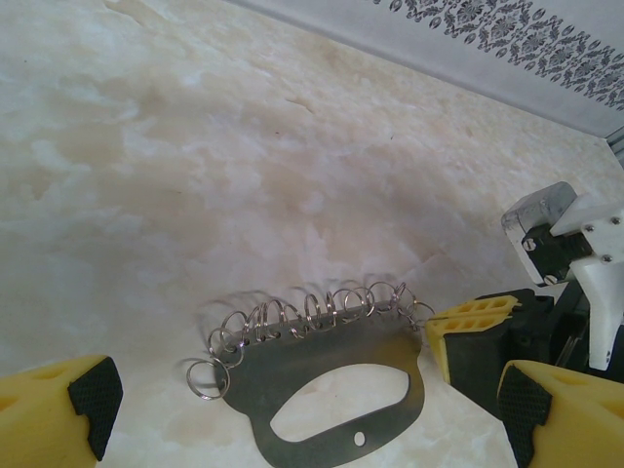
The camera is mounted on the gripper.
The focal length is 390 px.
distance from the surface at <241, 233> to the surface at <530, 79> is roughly 0.531 metres
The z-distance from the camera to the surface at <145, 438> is 0.182 metres.
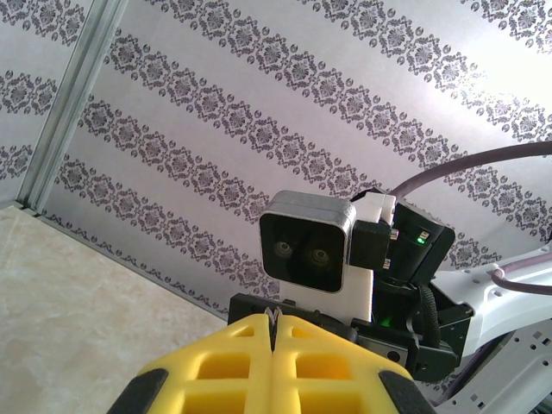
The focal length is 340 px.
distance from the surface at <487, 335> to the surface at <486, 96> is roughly 0.508 metres
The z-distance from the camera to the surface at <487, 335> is 0.286 metres.
